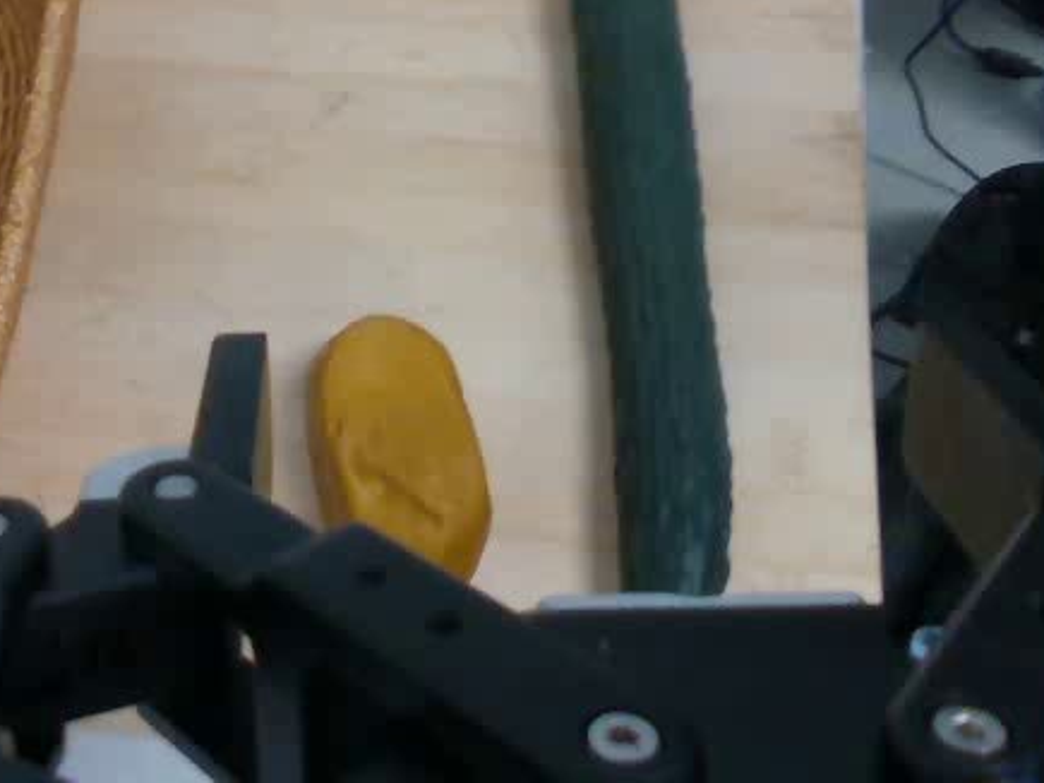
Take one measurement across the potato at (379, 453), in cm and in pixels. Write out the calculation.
Actual size ≈ 5.1 cm
Edge pixels: (313, 463), (479, 439)
Apparent size = √((479 − 313)² + (463 − 439)²) = 168 px
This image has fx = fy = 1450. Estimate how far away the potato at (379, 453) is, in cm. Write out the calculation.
Depth = focal length × actual size / apparent size = 1450 × 5.1 / 168 = 44.0 cm
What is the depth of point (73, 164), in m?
0.531
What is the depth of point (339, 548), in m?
0.119
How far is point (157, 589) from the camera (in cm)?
12.9
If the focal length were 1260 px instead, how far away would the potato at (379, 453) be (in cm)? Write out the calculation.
Depth = focal length × actual size / apparent size = 1260 × 5.1 / 168 = 38.2 cm
